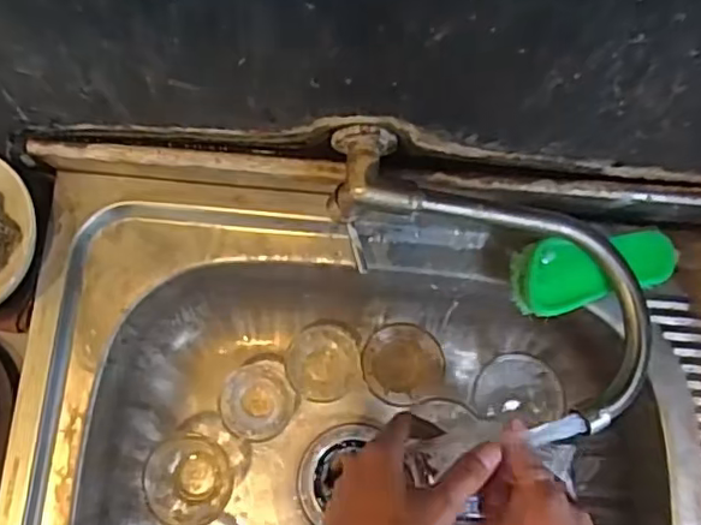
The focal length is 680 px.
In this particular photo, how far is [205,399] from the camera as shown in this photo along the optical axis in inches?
26.31

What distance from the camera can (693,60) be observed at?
0.383m

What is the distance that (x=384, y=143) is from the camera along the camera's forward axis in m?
0.488

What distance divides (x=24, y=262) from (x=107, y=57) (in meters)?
0.228

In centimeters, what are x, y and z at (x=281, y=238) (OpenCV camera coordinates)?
(-5.9, -2.1, 57.7)

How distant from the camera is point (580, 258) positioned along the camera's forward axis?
1.806 ft

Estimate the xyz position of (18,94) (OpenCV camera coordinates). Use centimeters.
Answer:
(-23.5, -11.9, 46.0)

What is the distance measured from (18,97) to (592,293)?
0.454 meters

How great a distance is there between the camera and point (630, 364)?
526 millimetres

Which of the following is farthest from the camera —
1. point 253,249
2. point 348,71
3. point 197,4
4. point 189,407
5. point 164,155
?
point 189,407

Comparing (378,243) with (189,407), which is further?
(189,407)

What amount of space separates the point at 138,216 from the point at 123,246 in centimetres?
3.2

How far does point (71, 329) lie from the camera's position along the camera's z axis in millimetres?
546

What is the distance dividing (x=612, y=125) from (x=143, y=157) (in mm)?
334

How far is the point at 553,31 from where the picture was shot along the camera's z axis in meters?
0.365

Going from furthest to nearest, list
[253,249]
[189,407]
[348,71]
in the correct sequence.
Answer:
[189,407], [253,249], [348,71]

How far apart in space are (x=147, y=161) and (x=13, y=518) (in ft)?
0.963

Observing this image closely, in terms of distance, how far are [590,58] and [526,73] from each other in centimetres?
3.6

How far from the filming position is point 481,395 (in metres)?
0.607

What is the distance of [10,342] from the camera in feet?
1.780

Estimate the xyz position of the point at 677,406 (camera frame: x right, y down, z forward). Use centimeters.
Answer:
(26.1, 11.6, 57.5)

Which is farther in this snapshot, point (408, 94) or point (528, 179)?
point (528, 179)

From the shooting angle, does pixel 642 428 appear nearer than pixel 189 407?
Yes
